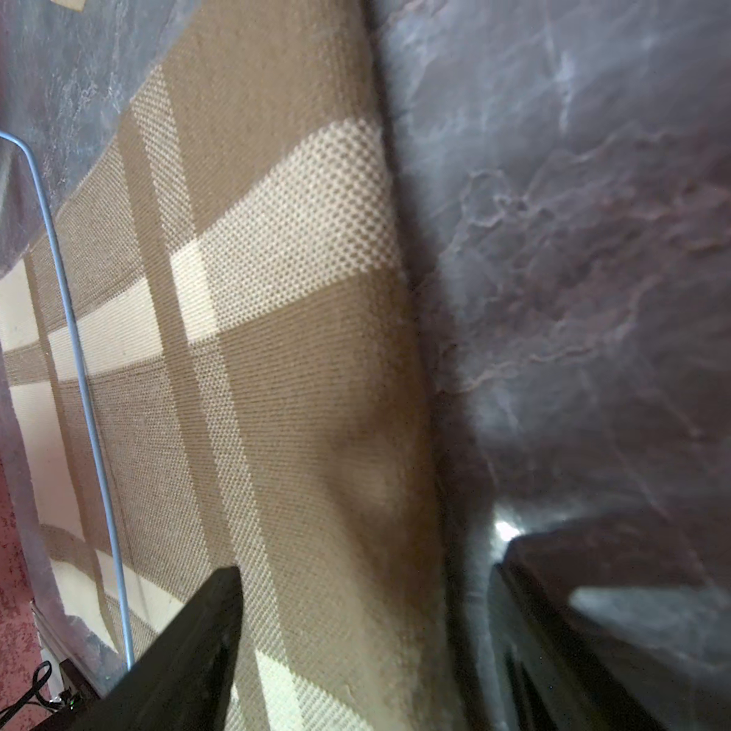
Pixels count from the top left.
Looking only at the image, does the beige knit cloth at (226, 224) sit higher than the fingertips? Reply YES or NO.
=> YES.
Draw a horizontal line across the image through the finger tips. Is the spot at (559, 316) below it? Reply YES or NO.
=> NO.
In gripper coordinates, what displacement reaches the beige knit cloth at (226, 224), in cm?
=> You'd move 4.2 centimetres left, 6.6 centimetres up and 6.8 centimetres forward.
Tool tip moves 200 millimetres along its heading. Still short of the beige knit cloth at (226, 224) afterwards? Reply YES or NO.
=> NO.
